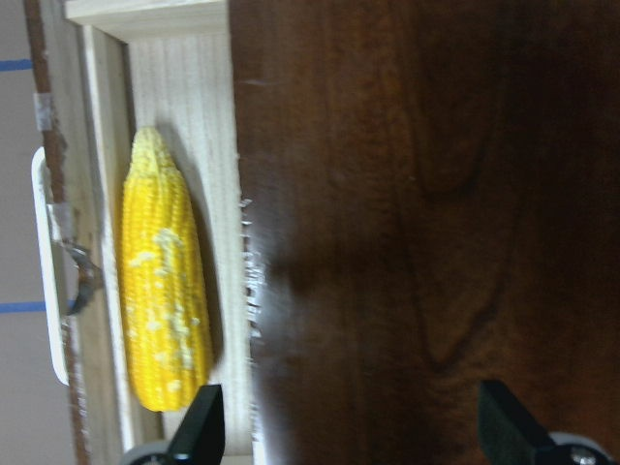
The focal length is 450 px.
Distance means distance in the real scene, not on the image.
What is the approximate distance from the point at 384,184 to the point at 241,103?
8.2cm

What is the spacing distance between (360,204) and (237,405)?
204 mm

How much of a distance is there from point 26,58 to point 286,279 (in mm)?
385

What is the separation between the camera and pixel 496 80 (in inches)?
8.68

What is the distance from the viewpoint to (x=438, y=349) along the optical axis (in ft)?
0.766

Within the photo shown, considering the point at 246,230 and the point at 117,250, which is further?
the point at 117,250

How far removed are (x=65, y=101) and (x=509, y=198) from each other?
0.247m

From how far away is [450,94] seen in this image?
22.2cm

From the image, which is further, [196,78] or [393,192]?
[196,78]

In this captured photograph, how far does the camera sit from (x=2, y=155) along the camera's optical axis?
443 mm

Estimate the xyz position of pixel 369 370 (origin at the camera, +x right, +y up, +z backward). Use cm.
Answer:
(3.0, -7.1, -23.5)

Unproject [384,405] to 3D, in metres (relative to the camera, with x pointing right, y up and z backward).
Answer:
(0.038, -0.090, -0.237)

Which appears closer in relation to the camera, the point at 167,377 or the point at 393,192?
the point at 393,192

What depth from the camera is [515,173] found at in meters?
0.224

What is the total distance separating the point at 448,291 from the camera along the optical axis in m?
0.230

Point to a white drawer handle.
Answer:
(46, 272)

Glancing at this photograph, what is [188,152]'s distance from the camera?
0.315 metres

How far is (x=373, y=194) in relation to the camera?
0.227 m
